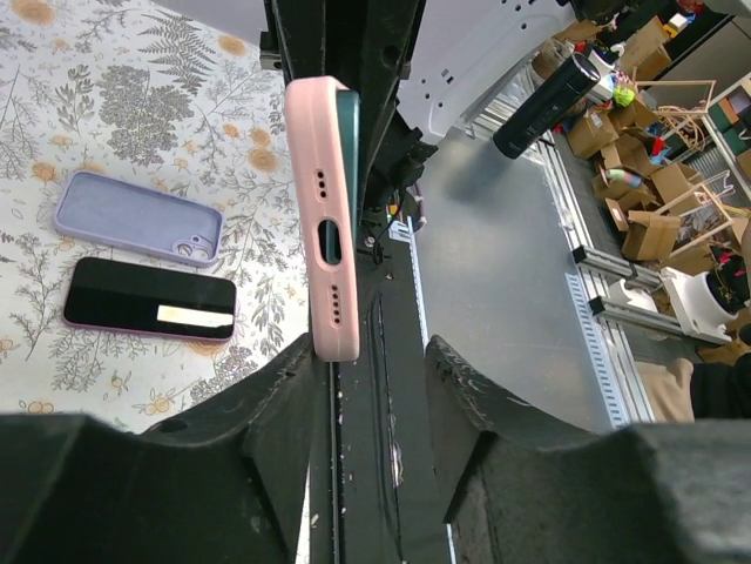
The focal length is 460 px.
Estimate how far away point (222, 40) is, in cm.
67.1
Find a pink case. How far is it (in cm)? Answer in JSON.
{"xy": [313, 140], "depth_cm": 10.4}
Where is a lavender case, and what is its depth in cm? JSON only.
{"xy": [106, 210], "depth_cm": 45.6}
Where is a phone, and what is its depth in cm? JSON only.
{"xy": [119, 296], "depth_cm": 42.0}
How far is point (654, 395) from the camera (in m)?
0.901
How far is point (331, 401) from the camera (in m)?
0.489
